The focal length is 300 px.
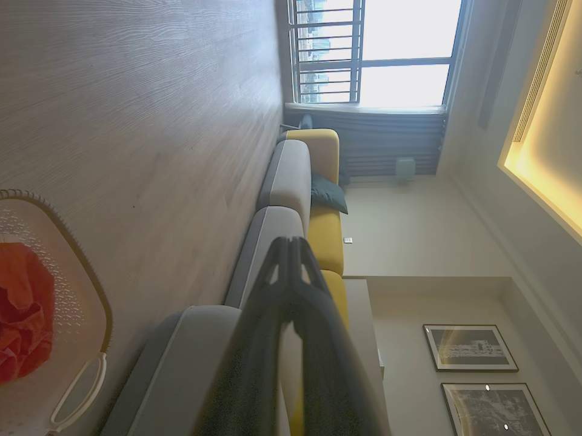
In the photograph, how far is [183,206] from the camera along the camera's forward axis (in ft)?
3.512

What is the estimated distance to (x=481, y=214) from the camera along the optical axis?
10.785ft

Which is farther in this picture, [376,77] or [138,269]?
[376,77]

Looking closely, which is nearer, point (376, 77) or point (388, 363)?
point (388, 363)

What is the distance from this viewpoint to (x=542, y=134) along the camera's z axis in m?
2.838

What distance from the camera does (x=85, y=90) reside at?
0.625 metres

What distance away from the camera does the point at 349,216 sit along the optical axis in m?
3.419

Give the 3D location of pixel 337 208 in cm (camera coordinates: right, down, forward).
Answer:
(45.5, -9.4, 292.8)

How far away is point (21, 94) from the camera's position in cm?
48.8

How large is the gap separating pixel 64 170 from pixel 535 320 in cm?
314.8

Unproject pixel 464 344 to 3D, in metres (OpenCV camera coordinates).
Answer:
(1.452, 1.066, 2.448)

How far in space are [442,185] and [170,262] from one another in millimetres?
3760

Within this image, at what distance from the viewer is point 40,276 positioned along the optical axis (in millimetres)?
434

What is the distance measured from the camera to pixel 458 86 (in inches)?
130.31

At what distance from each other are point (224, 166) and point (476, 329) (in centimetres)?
254.9

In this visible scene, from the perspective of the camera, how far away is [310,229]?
2.634 meters

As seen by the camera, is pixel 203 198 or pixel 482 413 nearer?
pixel 203 198

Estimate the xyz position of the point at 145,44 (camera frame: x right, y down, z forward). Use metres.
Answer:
(-0.421, -0.503, 0.840)

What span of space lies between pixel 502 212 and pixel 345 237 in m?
1.705

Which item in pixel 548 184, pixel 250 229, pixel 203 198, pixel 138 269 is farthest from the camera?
pixel 548 184

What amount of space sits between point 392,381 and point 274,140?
231.8cm

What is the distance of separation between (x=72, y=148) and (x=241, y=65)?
1.473m

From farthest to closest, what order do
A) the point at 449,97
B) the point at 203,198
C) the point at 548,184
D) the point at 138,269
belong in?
the point at 449,97
the point at 548,184
the point at 203,198
the point at 138,269
